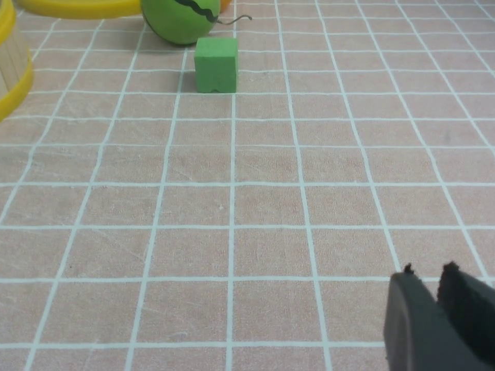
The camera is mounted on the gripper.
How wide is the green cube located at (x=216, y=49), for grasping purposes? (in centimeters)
Approximately 3.5 cm
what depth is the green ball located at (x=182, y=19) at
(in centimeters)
Approximately 43.0 cm
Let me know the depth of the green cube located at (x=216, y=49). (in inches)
Approximately 15.3 in
